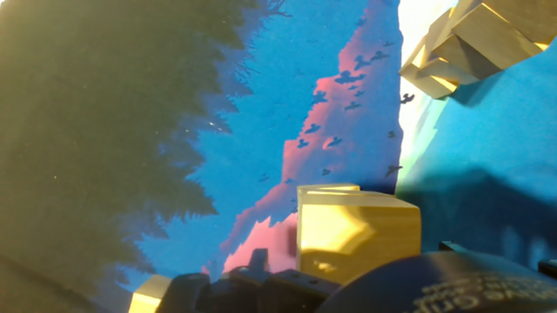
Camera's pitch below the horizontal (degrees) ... 89
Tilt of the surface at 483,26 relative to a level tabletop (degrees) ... 88
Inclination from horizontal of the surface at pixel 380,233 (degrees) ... 2
